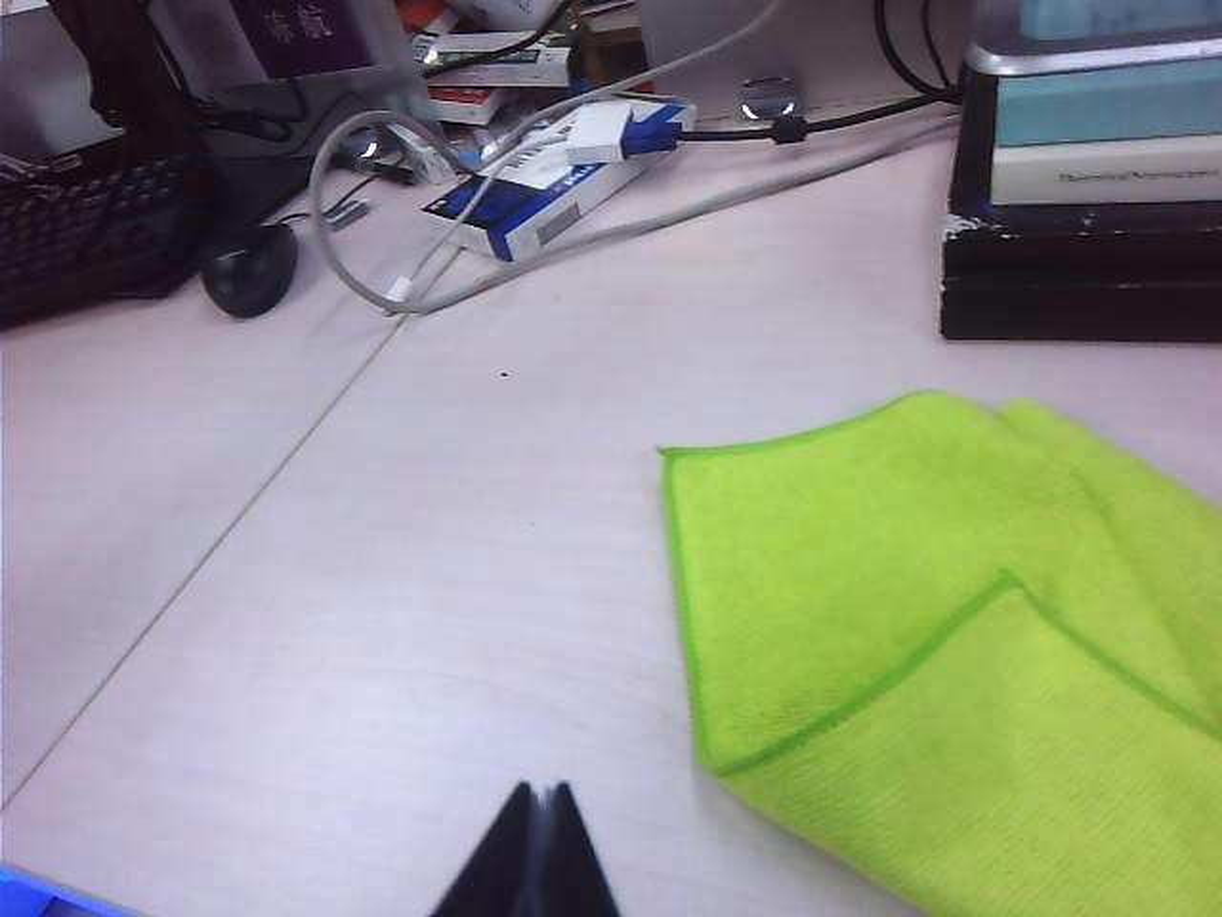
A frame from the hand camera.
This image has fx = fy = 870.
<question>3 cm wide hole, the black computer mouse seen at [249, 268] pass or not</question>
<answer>no</answer>
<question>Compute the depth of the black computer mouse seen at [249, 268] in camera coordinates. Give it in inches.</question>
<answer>23.5 in</answer>
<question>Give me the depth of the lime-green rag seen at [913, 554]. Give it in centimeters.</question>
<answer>31.9 cm</answer>
